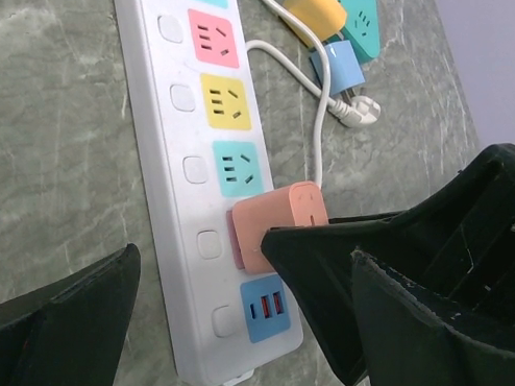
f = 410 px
Query: If a radar at the camera scanned the scene, which of the plug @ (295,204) or the yellow adapter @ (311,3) would give the longer echo delay? Format: JSON
Result: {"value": "the yellow adapter"}
Query: Which has less clearance from the photo's bottom edge, the yellow adapter or the plug? Format: JSON
Result: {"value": "the plug"}
Query: A robot must reject the incorrect claim about distance to the camera. Which does it reject: the yellow adapter is nearer or the plug is nearer? Format: JSON
Result: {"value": "the yellow adapter is nearer"}
